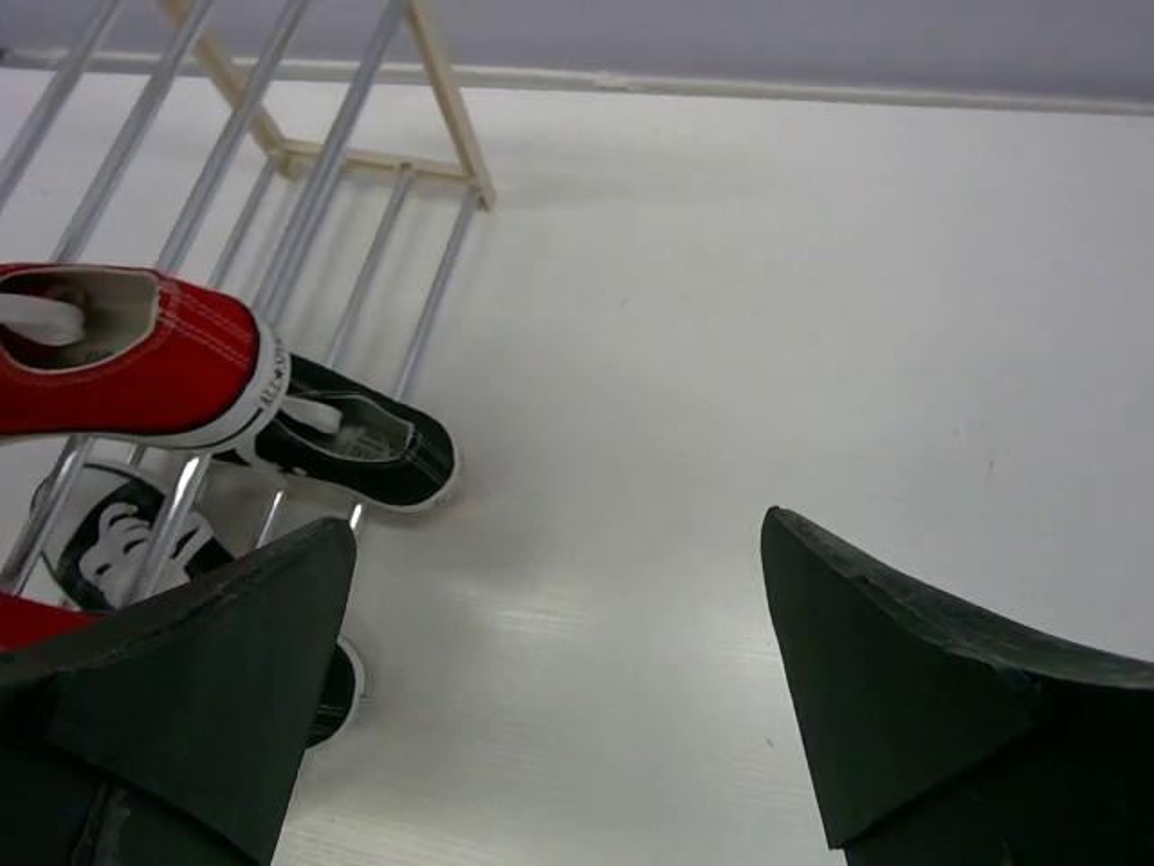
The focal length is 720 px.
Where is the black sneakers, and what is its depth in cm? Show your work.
Position in the image: (361, 442)
Opposite edges: (343, 488), (384, 393)
Size in pixels = √((384 - 343)² + (488 - 393)²) = 103 px
True size ≈ 5.9 cm
Depth = focal length · true size / size in pixels = 720 · 5.9 / 103 = 41.2 cm
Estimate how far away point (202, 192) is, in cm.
34.7
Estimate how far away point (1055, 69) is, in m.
0.512
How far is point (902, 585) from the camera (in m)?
0.102
